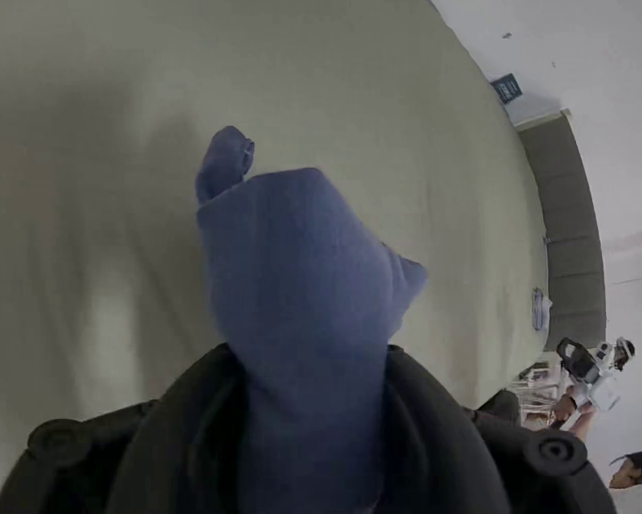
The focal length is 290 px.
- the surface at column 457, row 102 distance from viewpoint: 0.554 m.
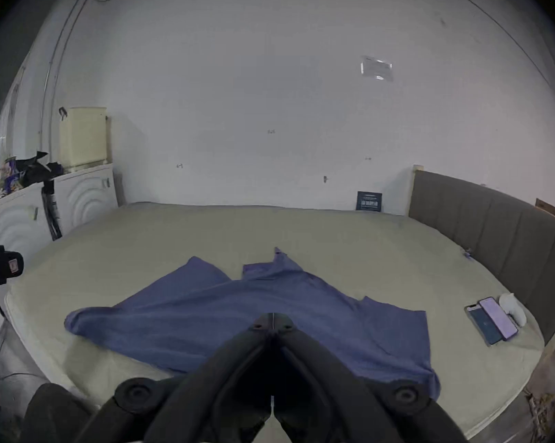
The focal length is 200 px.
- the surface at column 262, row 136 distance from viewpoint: 1.123 m.
